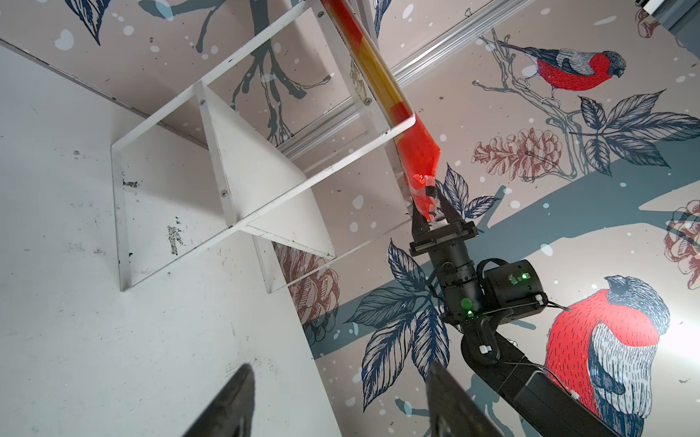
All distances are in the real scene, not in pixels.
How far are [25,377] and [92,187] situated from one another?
7.86 inches

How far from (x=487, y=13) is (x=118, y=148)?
0.800 metres

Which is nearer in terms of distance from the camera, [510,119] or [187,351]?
[187,351]

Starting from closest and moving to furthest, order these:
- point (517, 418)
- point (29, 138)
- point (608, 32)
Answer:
1. point (29, 138)
2. point (517, 418)
3. point (608, 32)

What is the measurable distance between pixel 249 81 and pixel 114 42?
0.216 metres

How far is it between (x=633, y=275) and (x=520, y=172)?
0.264m

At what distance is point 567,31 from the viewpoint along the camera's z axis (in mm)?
617

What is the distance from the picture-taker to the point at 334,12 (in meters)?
0.303

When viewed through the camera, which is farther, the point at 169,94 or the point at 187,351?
the point at 169,94

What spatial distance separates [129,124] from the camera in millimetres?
414

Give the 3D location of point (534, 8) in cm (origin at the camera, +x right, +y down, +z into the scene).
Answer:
(42.9, -46.0, 64.7)

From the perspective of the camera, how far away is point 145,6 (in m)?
0.365

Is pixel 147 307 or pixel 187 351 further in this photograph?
pixel 187 351

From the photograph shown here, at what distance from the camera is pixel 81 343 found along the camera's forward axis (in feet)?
0.788

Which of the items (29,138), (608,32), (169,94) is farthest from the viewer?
(608,32)

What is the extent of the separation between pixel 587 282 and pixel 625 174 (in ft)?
0.691

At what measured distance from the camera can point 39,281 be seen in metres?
0.233

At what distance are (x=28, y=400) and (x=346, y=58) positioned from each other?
1.255 feet

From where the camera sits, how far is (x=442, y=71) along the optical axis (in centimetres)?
68.4

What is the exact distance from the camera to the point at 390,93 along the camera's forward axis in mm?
255

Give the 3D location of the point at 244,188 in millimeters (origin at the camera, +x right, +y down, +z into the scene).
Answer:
(-126, -34, 314)

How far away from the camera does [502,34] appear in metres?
0.658

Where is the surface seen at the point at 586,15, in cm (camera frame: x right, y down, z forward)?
(51.7, -41.6, 61.2)
